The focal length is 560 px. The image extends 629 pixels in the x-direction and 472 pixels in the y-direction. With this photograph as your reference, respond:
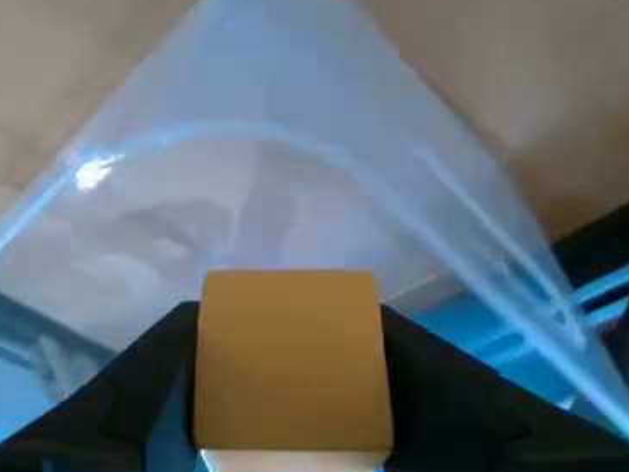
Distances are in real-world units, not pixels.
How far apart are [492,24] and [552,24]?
14mm

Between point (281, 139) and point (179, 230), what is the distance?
1.93 inches

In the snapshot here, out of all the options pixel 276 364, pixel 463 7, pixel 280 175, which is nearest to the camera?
pixel 276 364

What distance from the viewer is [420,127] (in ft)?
0.52

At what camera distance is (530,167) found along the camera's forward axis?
0.17 m

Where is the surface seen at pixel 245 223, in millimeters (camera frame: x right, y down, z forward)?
(-23, -4, 179)

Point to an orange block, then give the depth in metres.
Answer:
(295, 371), 0.086 metres

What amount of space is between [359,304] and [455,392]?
0.075ft

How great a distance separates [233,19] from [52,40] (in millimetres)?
53

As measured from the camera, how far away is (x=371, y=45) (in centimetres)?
14.5

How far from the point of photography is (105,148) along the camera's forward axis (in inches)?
6.44

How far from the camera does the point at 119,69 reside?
0.15 meters

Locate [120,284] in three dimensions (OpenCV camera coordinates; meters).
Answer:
(-0.073, 0.018, 0.200)

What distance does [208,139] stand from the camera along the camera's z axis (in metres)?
0.16

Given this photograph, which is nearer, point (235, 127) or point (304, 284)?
point (304, 284)

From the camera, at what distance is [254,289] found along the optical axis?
0.09 metres

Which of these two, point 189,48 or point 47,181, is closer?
point 189,48

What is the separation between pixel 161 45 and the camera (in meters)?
0.15
